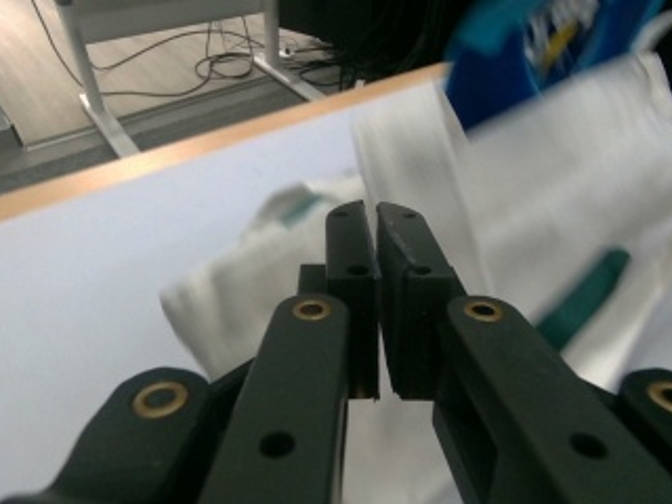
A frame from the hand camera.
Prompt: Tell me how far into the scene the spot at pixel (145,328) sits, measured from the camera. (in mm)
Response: about 298 mm

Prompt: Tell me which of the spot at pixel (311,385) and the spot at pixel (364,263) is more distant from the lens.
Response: the spot at pixel (364,263)

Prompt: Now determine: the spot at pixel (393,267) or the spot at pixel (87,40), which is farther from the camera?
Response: the spot at pixel (87,40)

